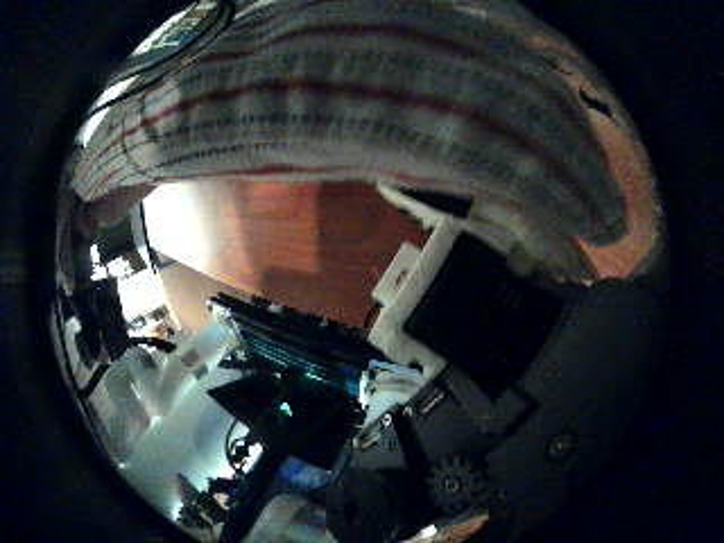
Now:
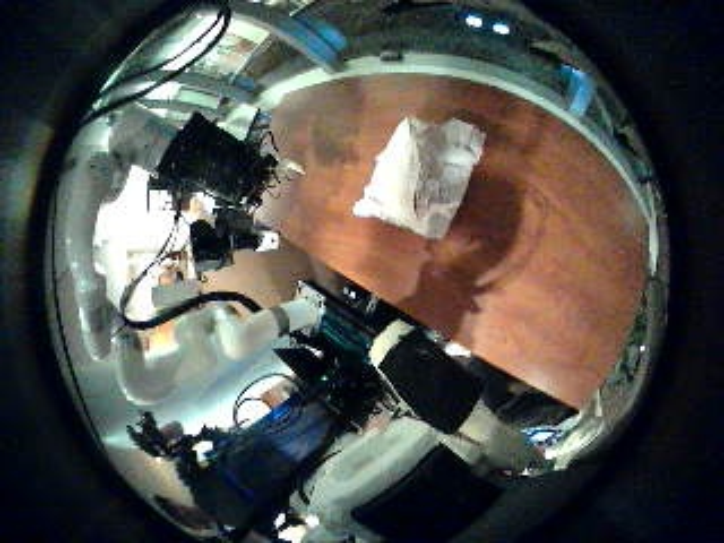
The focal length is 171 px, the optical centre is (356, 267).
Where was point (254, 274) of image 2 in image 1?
hidden
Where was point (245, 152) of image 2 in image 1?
moved
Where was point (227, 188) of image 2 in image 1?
moved
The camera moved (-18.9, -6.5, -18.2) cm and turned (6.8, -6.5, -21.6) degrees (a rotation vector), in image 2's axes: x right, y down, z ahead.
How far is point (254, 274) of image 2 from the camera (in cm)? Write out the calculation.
Match in image 1: hidden, so can't triangulate
Estimated depth ≈ 219.6 cm
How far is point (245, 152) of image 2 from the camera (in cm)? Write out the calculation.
Match in image 1: it moved, so can't triangulate
Estimated depth ≈ 17.1 cm
